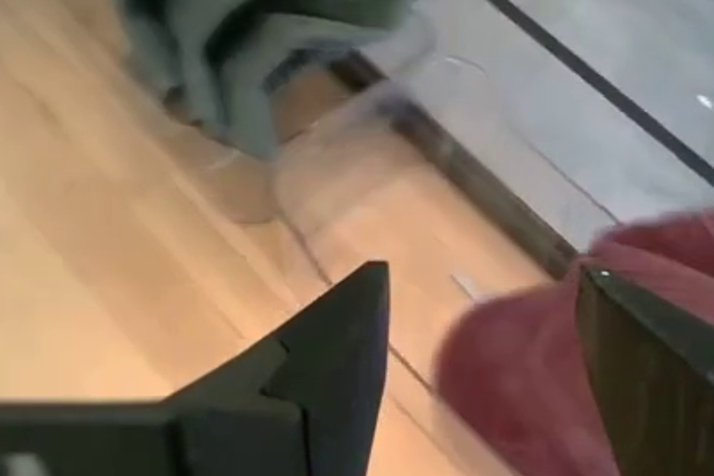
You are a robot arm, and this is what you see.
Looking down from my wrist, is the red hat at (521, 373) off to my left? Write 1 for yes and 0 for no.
0
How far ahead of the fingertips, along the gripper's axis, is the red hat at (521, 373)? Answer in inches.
Around 6.2 in.
